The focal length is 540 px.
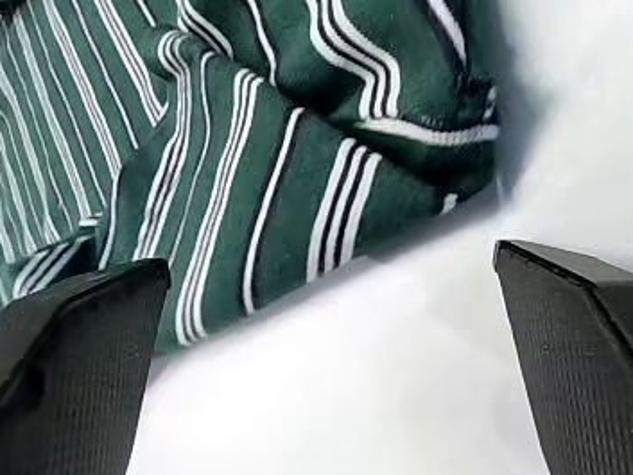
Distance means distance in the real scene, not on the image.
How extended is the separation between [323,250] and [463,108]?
4.3cm

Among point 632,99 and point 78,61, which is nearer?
point 632,99

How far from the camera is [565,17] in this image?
0.098m

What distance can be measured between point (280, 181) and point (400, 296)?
3.9cm

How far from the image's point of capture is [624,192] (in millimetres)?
94

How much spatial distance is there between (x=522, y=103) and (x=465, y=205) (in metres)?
0.022

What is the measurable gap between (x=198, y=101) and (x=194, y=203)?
0.031 m

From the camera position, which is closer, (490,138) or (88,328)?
(88,328)

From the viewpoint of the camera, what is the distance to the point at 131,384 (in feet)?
0.289

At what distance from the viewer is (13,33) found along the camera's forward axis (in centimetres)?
29.7

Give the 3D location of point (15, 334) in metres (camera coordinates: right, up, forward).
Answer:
(-0.036, -0.012, 0.064)

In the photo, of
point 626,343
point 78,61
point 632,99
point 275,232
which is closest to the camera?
point 626,343

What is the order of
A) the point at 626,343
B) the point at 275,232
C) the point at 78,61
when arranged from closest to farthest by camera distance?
1. the point at 626,343
2. the point at 275,232
3. the point at 78,61

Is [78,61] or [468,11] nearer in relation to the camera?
[468,11]

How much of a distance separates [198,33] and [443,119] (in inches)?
3.37

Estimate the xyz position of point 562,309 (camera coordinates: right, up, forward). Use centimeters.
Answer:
(3.4, -1.0, 7.7)

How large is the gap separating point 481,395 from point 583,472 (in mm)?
38

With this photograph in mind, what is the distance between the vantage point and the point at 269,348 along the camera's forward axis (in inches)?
6.28

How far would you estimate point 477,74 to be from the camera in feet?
0.346

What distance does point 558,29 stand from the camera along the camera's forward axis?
98mm

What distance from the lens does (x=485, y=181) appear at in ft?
0.350

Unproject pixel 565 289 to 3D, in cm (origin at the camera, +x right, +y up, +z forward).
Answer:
(3.4, -0.7, 7.5)

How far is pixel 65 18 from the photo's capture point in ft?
0.814
